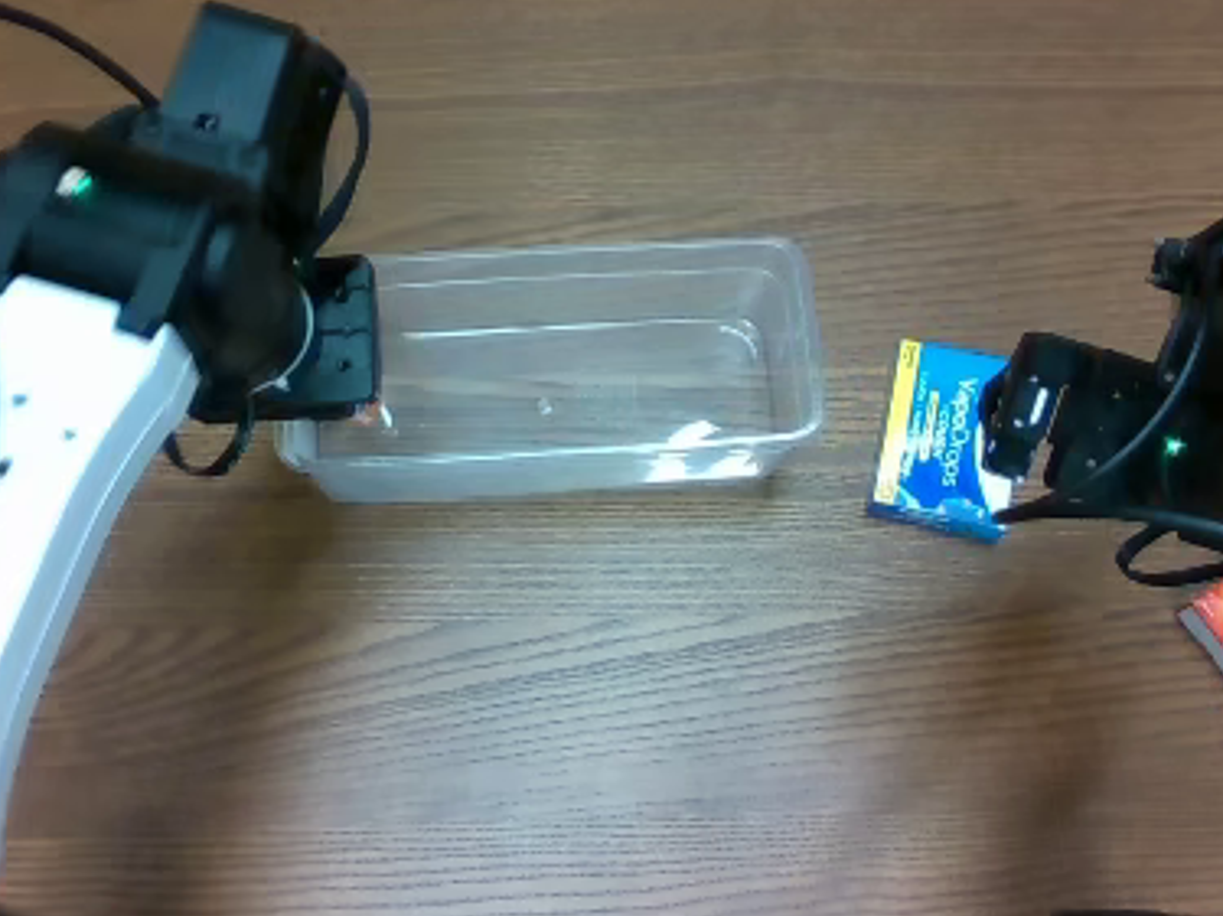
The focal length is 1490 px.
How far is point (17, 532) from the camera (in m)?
0.425
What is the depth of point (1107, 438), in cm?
65.0
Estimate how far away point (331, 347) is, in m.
0.637
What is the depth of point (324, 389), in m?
0.634
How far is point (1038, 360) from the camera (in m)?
0.664
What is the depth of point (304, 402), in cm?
63.4
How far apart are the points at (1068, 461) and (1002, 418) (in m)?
0.035
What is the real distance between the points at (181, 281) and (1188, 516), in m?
0.417
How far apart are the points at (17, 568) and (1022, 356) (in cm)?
44.4
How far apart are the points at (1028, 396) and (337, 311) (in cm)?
30.9
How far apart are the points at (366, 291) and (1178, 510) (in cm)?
35.1
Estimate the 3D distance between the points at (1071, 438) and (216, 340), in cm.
37.4
